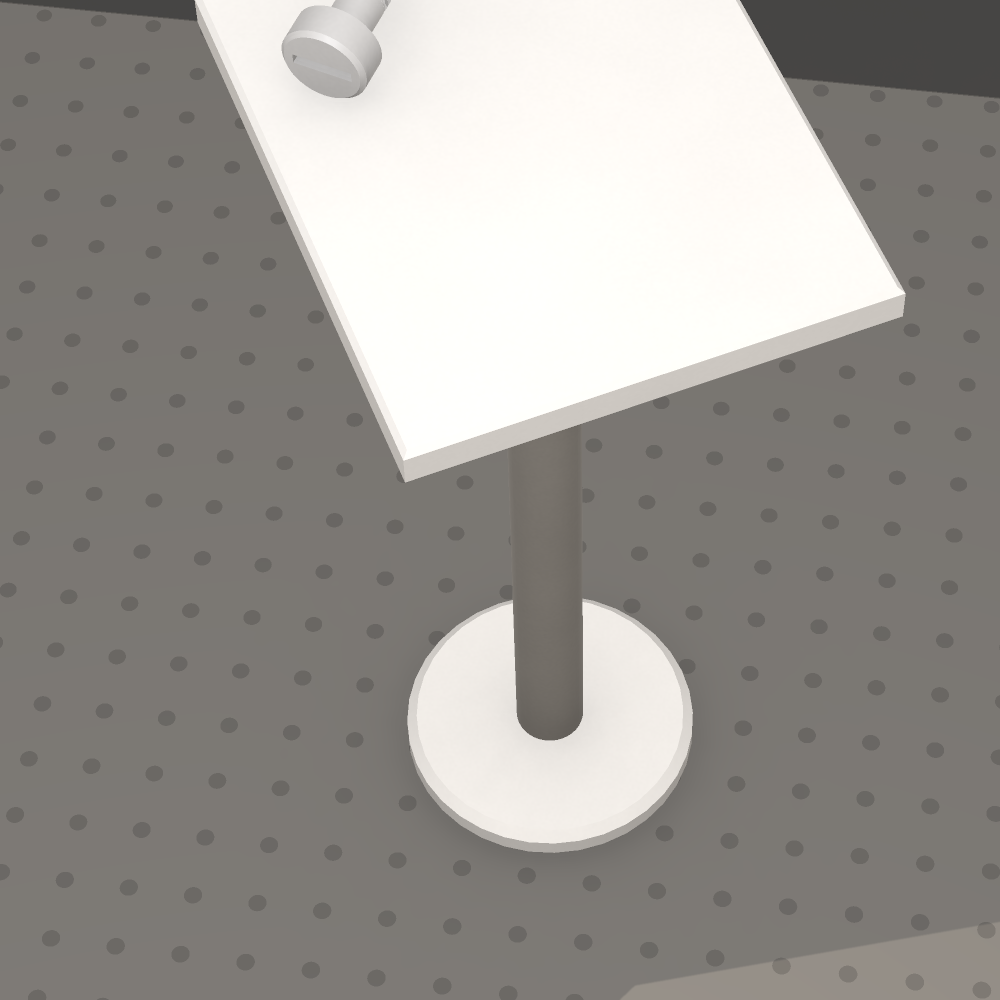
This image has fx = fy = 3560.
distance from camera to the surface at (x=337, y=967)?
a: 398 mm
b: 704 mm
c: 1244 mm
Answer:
b
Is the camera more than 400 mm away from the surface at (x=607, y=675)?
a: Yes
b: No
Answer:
a
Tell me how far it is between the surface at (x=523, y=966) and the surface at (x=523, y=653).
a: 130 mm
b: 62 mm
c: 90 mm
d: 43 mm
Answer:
b
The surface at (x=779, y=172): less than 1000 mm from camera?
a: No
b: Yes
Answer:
b
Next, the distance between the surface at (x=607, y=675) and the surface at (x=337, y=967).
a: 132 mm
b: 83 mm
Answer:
b
